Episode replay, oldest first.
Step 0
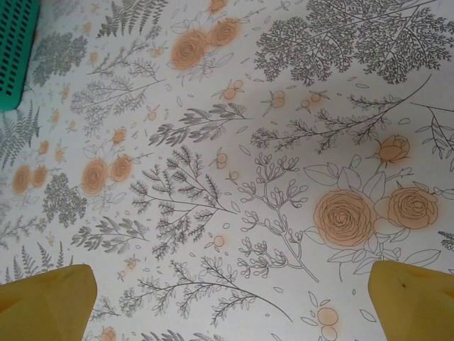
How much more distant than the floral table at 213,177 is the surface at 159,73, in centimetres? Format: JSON {"value_cm": 5.7}
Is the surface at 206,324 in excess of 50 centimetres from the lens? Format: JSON {"value": false}
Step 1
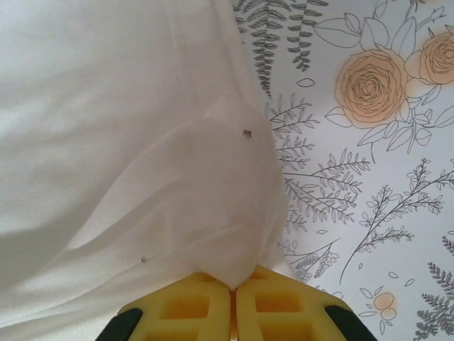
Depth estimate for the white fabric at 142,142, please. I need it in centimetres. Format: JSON {"value_cm": 14.4}
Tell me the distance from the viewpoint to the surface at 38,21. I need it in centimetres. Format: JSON {"value_cm": 13.3}
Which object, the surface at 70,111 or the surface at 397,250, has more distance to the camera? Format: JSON {"value": "surface at 397,250"}
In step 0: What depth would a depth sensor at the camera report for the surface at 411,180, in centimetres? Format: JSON {"value_cm": 17.5}
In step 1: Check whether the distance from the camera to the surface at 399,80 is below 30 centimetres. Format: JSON {"value": true}
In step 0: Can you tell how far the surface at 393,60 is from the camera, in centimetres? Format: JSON {"value_cm": 19.5}
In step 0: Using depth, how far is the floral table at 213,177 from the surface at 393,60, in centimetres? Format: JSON {"value_cm": 16.2}
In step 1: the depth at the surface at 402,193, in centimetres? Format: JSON {"value_cm": 15.9}
